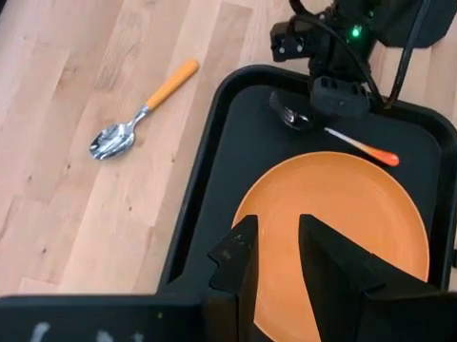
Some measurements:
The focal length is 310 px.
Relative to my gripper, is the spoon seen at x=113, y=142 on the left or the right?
Left.

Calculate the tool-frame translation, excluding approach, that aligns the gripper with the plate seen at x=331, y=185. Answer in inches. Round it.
Right by 4 inches, down by 4 inches.

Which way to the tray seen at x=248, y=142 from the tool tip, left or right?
Left.

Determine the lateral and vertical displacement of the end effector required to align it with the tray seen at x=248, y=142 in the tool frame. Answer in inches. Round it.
Left by 1 inch, down by 2 inches.

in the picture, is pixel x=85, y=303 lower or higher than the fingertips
In the picture, pixel x=85, y=303 appears lower than the fingertips.

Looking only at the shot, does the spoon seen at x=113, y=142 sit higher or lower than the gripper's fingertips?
In the shot, the spoon seen at x=113, y=142 appears higher than the gripper's fingertips.

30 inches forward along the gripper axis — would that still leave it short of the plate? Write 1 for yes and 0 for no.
0

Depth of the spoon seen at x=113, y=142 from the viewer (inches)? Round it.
Approximately 16 inches.

